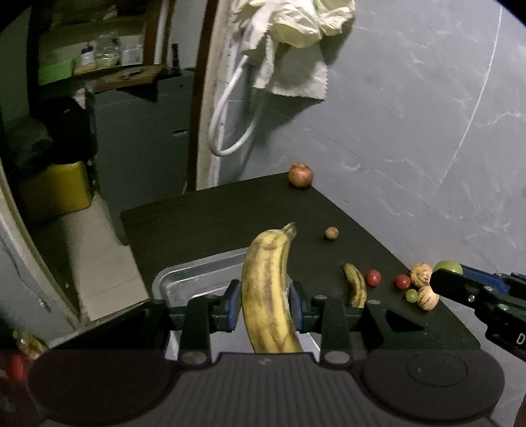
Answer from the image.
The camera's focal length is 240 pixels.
Input: Can you tell how far the large spotted banana at pixel (268, 289) is from the camera?
[A] 0.15 m
[B] 0.28 m
Output: A
Input: Could you estimate how far the smaller banana at pixel (355, 287) is from the camera?
[A] 0.39 m
[B] 0.55 m
[C] 0.79 m
Output: A
Input: Which of the two, the reddish apple or the small brown nut, is further from the camera?
[A] the small brown nut
[B] the reddish apple
Output: B
Input: Please report the distance between the lens and the black table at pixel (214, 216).
[A] 0.80 m
[B] 0.48 m
Output: B
Input: I need to know which is nearer the camera, the green fruit or the green grape.
[A] the green grape
[B] the green fruit
Output: B
Input: Do you know how wide the reddish apple is?
[A] 0.20 m
[B] 0.06 m
[C] 0.11 m
[D] 0.04 m
Output: B
